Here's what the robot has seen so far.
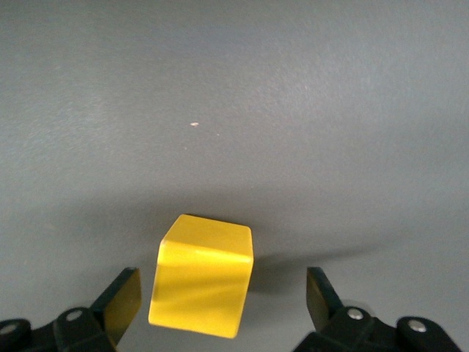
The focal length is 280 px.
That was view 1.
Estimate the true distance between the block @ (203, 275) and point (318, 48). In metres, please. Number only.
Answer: 0.150
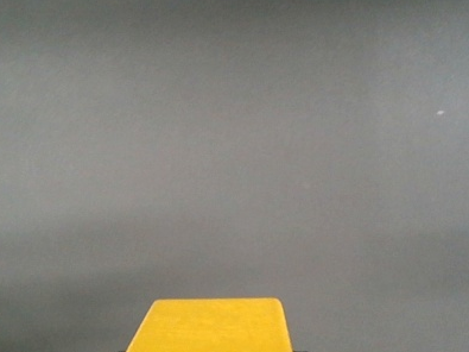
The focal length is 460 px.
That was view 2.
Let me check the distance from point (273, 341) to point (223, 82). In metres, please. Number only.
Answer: 0.295
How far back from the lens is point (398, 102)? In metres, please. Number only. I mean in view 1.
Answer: 0.180
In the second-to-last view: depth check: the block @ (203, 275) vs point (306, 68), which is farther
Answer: point (306, 68)
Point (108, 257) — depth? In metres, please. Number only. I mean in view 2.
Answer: 0.424
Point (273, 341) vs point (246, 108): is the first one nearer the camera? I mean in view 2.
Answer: Yes
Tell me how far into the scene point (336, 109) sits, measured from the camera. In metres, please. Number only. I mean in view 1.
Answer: 0.181
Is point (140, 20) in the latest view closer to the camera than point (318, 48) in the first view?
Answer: No
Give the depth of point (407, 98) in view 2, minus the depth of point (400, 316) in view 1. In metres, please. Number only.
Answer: 0.193
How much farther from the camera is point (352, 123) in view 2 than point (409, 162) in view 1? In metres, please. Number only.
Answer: 0.213
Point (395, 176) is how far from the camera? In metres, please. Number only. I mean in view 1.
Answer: 0.187
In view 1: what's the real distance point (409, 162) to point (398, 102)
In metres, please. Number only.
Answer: 0.040
